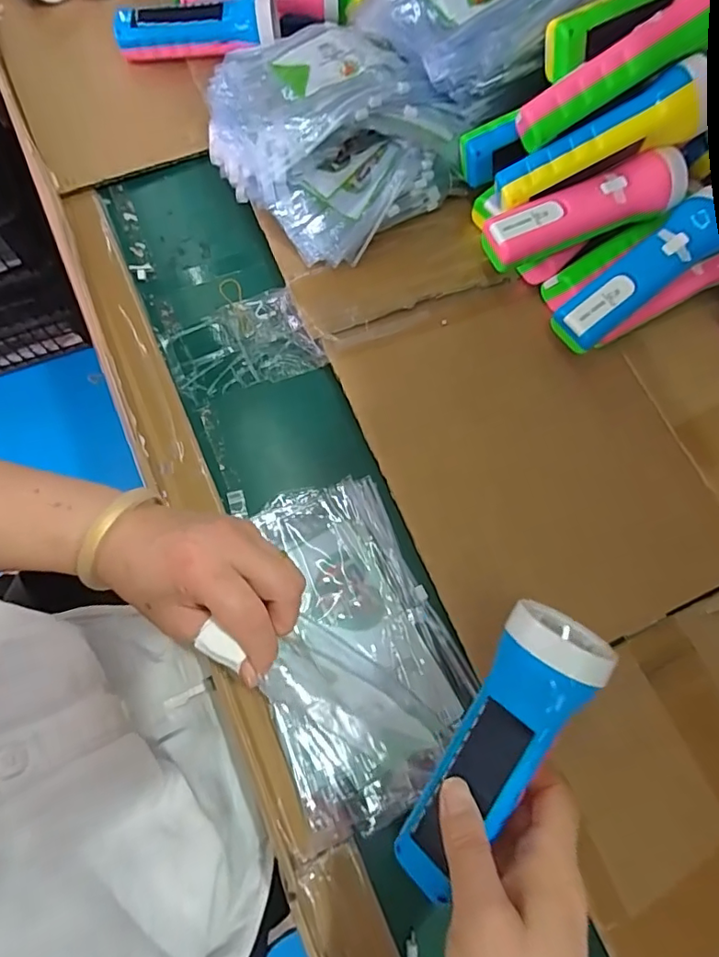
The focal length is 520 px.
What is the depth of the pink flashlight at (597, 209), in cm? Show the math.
Edge pixels: (487, 244), (687, 168)
True size ≈ 17.7 cm
Apparent size = √((687 − 487)² + (244 − 168)²) = 214 px
Depth = focal length × true size / apparent size = 520 × 17.7 / 214 = 43.0 cm
